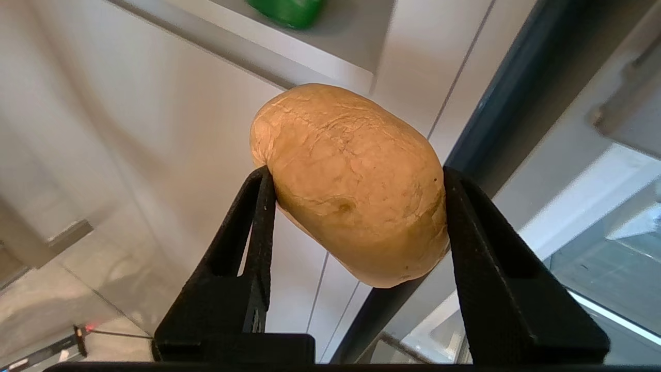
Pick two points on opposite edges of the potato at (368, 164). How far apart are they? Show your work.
Real size ~ 5.1 cm
Edges: (307, 234), (405, 122)
Size in pixels = sqrt((405 - 307)**2 + (234 - 122)**2) = 149 px
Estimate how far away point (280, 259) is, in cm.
52.5
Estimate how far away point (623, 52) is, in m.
0.142
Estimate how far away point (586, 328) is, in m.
0.062
